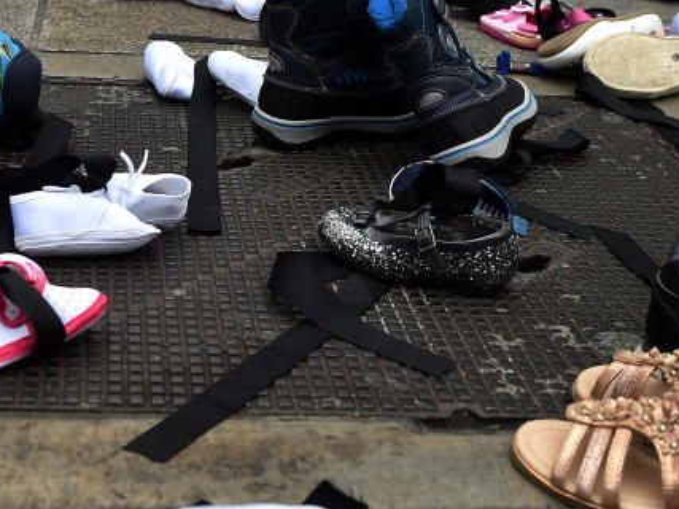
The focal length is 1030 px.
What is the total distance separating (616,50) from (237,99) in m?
1.14

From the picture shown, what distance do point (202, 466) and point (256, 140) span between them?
4.20 feet

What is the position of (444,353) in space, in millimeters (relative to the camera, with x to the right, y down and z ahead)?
(179, 171, 1796)

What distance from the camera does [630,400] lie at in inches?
60.4

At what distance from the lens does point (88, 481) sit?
4.58ft

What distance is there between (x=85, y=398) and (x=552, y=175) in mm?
1401

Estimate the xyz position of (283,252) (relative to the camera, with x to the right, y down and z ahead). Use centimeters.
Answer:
(-11, 0, 199)

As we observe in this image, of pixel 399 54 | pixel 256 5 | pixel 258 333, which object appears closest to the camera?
pixel 258 333

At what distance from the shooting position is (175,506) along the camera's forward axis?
1.37 metres

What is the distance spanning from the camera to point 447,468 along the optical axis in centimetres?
151

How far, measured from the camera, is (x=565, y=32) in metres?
3.21

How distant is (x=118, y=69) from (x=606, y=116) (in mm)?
1396

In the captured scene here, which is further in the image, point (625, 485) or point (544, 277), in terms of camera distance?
point (544, 277)

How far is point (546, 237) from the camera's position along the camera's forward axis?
2242 millimetres

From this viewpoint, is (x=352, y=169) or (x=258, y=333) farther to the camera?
(x=352, y=169)

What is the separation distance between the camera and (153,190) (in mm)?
2042

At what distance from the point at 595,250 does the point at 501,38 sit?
1469 millimetres

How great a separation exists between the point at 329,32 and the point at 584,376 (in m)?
1.23

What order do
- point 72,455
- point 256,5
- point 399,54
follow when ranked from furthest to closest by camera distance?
point 256,5 → point 399,54 → point 72,455

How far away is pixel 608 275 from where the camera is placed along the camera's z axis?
2.11 m

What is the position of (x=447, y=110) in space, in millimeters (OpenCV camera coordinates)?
(251, -337, 2432)

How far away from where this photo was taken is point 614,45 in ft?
10.2
